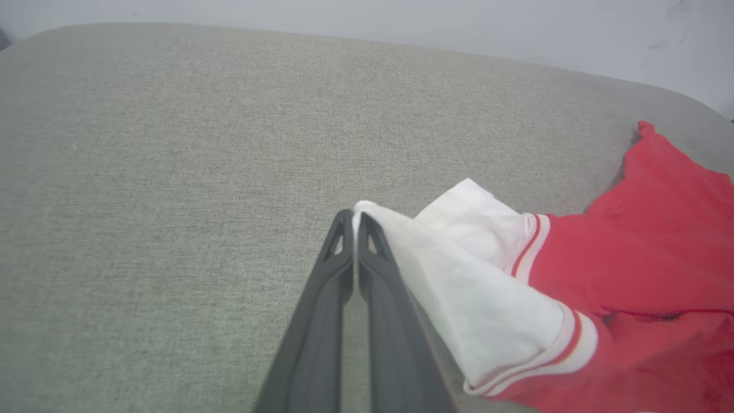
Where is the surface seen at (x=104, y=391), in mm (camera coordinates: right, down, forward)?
(-115, 86, 113)

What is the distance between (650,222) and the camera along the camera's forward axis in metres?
0.211

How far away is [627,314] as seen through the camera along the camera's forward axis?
162mm

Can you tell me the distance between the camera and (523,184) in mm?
219

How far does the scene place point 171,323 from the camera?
5.19 inches

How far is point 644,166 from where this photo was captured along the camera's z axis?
25.4 cm

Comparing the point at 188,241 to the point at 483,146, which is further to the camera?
the point at 483,146

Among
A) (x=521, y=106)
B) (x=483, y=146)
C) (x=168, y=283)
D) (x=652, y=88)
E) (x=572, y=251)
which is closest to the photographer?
(x=168, y=283)

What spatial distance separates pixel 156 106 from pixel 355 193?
0.178 meters

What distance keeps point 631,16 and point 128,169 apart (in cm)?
88.4

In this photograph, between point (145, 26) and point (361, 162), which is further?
point (145, 26)

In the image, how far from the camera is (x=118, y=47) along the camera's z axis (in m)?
0.281

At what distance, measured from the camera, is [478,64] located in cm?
35.8

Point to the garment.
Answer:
[659,253]

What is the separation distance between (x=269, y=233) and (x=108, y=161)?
4.92 inches

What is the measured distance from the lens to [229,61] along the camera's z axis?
0.280m

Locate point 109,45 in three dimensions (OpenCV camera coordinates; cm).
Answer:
(-27.5, -16.1, 28.3)

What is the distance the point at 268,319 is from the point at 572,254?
0.622ft
